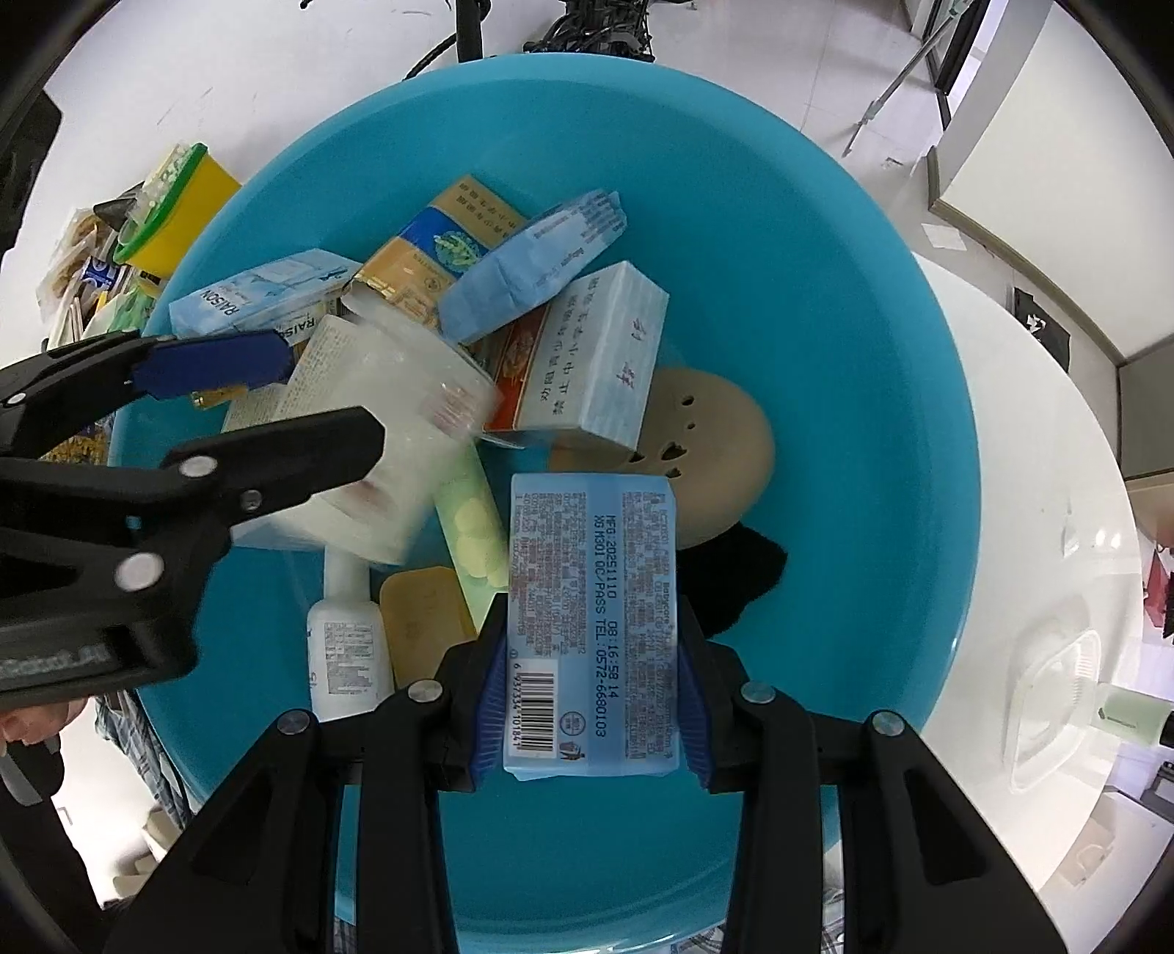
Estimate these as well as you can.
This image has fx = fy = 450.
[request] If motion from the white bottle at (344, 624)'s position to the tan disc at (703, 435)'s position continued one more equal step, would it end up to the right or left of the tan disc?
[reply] Right
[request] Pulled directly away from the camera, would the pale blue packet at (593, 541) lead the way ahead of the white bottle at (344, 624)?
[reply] No
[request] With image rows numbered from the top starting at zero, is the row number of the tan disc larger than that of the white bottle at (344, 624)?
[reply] No
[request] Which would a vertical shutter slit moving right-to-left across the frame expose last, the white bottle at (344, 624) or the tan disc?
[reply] The white bottle
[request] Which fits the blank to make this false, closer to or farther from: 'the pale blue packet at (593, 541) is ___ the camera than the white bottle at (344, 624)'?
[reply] Farther from
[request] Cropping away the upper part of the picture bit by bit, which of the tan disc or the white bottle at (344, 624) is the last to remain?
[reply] The white bottle
